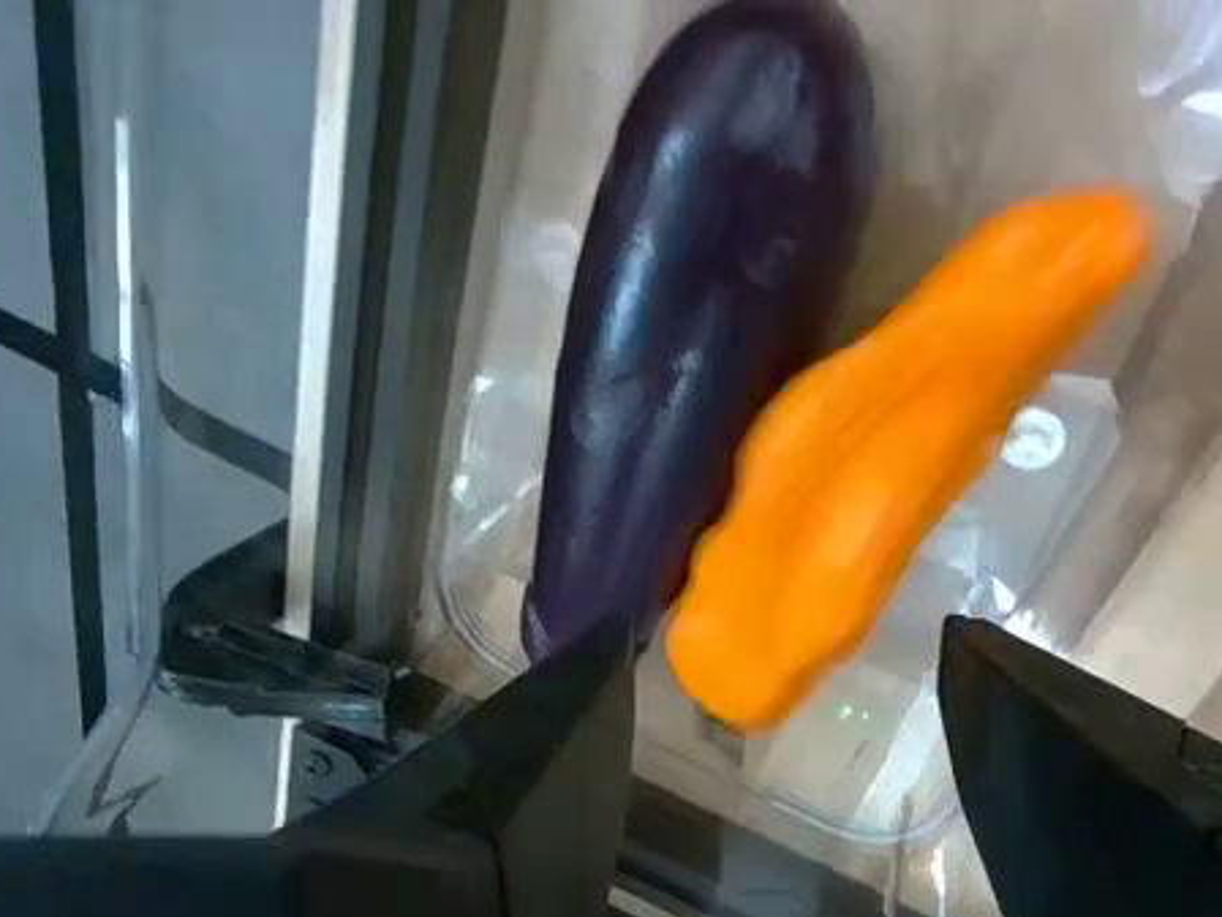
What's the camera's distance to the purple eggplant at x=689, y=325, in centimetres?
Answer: 14.4 centimetres
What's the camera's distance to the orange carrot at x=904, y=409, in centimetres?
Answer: 14.0 centimetres
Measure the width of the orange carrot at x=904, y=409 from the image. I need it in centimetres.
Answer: 3.2 centimetres
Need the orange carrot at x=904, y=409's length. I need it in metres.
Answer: 0.106 metres
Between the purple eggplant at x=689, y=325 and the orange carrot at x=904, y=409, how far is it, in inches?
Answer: 1.5 inches
